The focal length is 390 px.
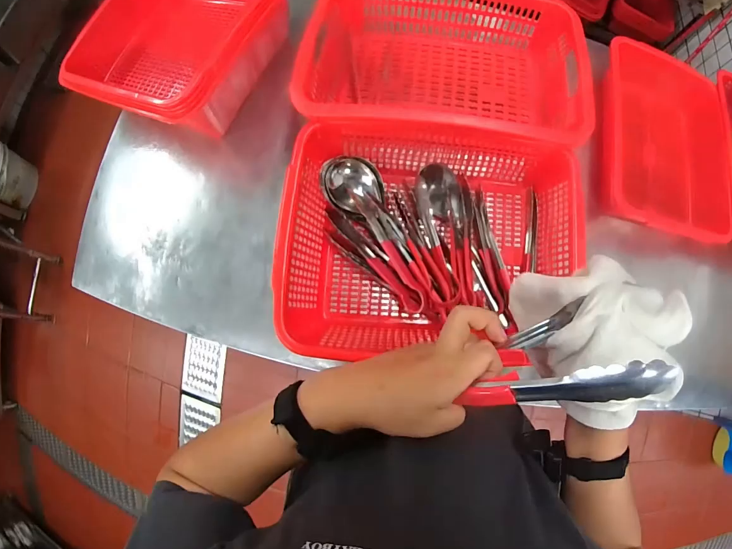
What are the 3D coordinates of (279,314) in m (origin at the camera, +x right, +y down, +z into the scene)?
(-0.117, 0.054, 0.510)

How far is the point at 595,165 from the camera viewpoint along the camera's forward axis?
2.098 feet

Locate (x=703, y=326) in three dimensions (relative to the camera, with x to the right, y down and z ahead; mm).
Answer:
(722, 132, 605)

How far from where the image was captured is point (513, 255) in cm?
61.6

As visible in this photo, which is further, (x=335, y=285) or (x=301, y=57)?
(x=335, y=285)

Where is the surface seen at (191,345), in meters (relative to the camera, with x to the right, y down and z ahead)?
(-0.738, 0.293, 1.480)

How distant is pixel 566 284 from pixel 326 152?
49.3 centimetres

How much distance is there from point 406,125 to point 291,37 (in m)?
0.352

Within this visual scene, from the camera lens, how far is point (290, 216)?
1.725ft

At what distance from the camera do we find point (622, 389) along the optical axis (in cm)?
20.8

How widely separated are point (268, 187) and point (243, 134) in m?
0.130

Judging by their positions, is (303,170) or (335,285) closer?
(303,170)

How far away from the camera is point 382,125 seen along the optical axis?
0.539 meters

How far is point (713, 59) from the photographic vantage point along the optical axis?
3.289 feet

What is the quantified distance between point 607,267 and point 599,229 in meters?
0.421

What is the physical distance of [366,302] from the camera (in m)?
0.630

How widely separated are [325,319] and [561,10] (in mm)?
686

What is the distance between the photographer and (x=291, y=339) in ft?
1.672

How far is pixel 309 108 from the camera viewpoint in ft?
1.676

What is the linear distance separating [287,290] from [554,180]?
44.0 centimetres
